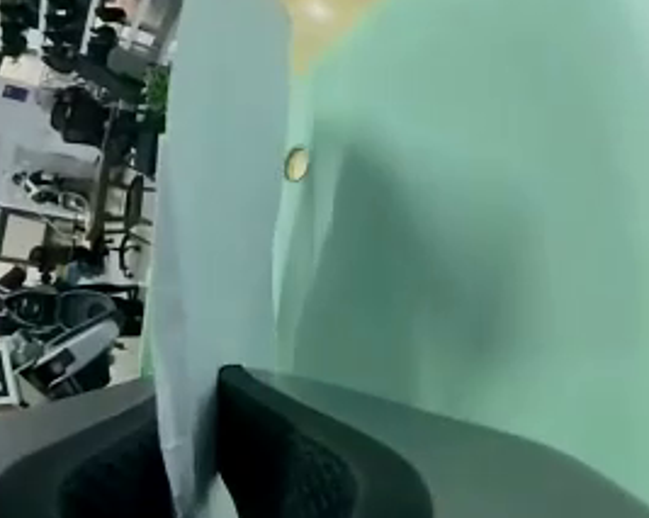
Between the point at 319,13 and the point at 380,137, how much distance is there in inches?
6.14

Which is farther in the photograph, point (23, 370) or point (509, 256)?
point (23, 370)

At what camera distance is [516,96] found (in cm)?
14.6

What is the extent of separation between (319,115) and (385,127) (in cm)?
6.4

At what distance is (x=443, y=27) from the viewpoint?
170mm

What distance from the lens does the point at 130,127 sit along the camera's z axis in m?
2.195

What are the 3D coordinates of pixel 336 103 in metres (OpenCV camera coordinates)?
(0.011, -0.103, 0.234)

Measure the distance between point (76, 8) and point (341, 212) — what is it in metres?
3.353

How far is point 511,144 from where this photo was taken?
15.1 centimetres

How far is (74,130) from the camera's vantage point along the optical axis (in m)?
2.529

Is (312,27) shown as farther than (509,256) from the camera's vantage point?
Yes

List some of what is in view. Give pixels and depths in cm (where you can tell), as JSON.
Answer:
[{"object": "sheet", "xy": [217, 169]}, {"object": "folder", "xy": [555, 169], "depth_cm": 13.9}]

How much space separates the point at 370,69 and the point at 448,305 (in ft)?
0.465

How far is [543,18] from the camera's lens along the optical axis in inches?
5.19

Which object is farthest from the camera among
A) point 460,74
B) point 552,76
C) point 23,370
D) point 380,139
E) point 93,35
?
point 93,35

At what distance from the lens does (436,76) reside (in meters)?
0.175

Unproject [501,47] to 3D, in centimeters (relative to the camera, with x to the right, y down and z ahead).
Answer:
(8.5, -9.0, 14.8)

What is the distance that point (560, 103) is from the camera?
13.4 centimetres
